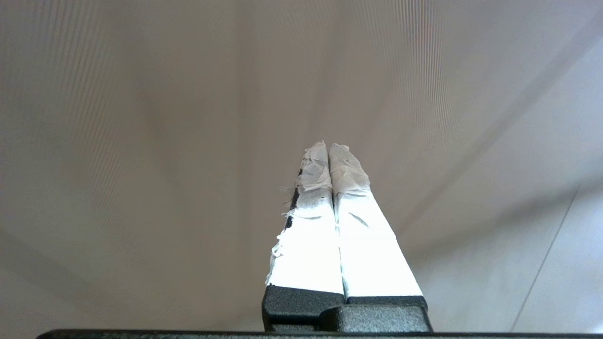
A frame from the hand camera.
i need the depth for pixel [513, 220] About 972 mm.
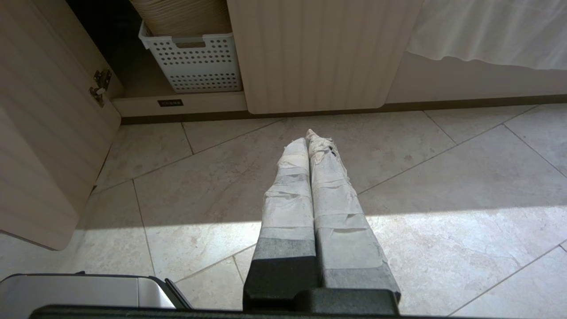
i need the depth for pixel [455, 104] About 918 mm.
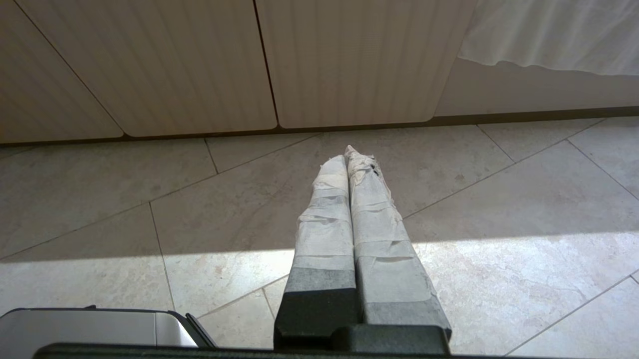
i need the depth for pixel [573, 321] About 649 mm.
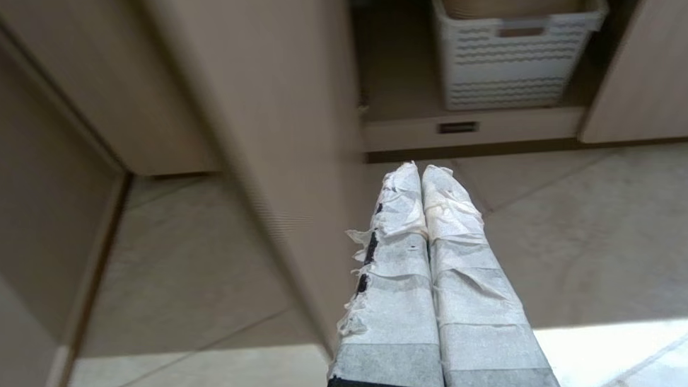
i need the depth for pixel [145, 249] About 877 mm.
